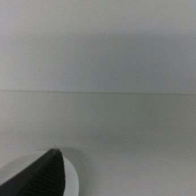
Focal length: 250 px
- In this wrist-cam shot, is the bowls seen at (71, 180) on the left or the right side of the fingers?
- left
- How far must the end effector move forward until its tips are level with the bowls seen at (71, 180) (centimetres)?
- 31.8 centimetres
